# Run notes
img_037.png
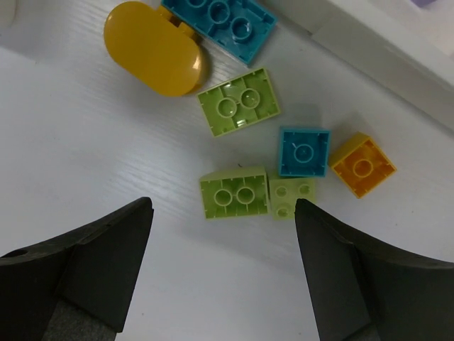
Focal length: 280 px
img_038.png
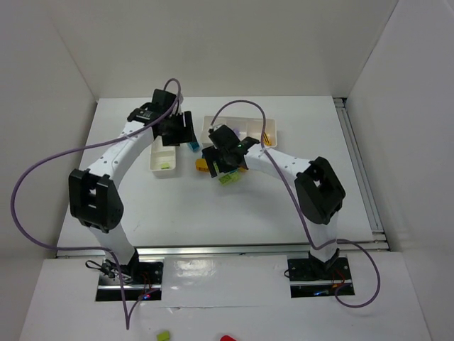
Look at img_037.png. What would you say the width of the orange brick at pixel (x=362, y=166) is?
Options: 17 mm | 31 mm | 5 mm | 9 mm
31 mm
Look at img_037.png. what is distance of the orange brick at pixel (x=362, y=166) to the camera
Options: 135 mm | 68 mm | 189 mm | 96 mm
189 mm
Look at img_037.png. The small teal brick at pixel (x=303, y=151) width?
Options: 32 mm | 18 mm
32 mm
